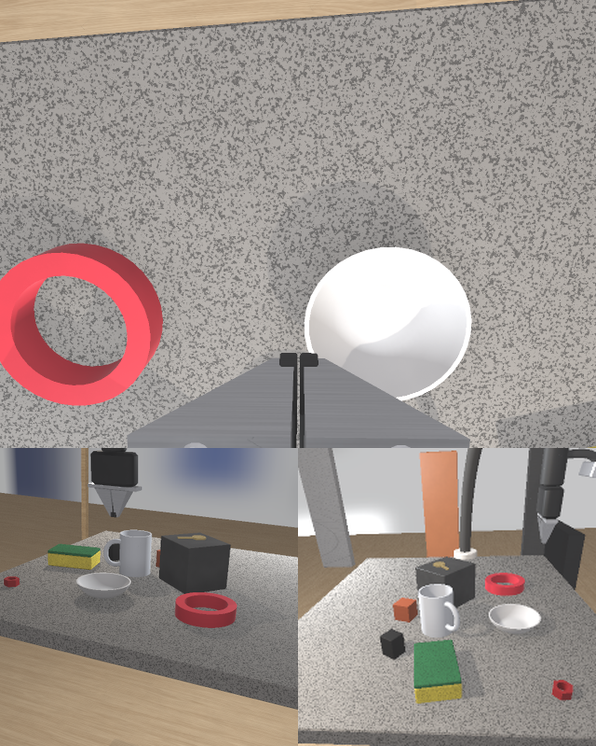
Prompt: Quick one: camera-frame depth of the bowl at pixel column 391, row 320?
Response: 290 millimeters

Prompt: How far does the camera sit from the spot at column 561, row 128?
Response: 266 millimeters

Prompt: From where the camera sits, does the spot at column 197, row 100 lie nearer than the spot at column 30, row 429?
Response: yep

